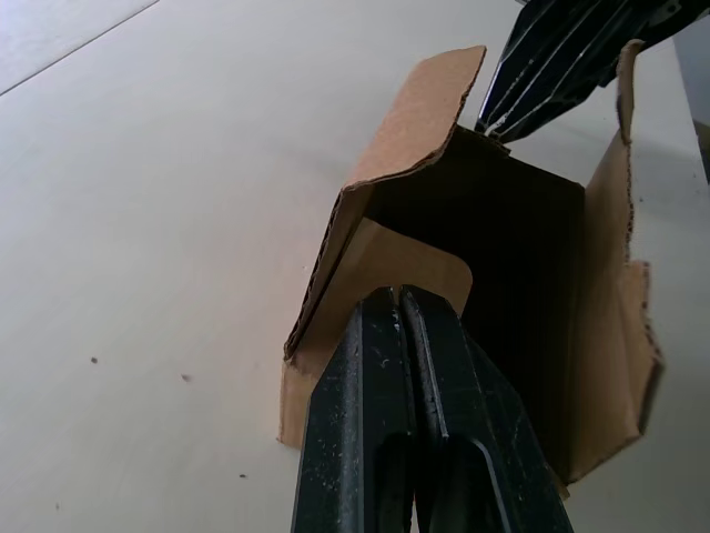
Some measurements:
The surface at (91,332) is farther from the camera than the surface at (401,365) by 82 mm.
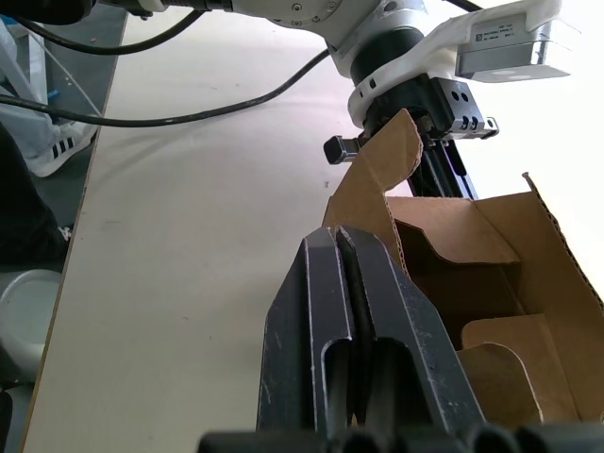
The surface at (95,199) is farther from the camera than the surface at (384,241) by 127 mm.
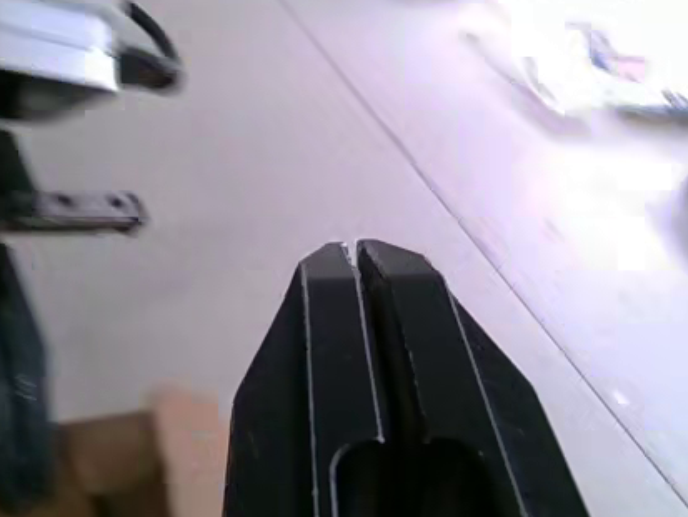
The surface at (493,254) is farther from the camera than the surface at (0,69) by 212 mm.
